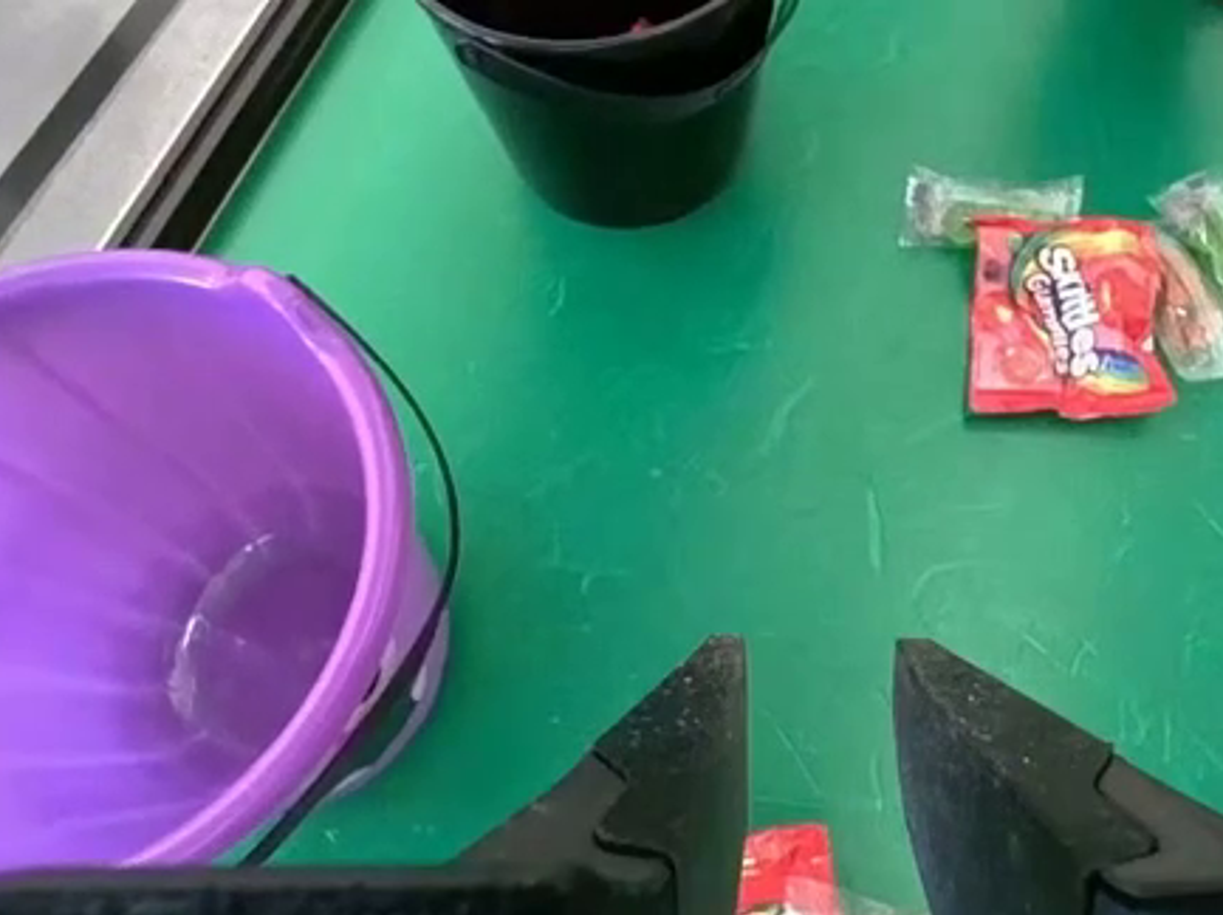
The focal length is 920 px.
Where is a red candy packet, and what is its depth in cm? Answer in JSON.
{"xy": [1066, 272], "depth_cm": 36.6}
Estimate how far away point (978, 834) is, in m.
0.078
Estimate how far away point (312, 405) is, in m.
0.265
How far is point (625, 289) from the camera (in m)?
0.388
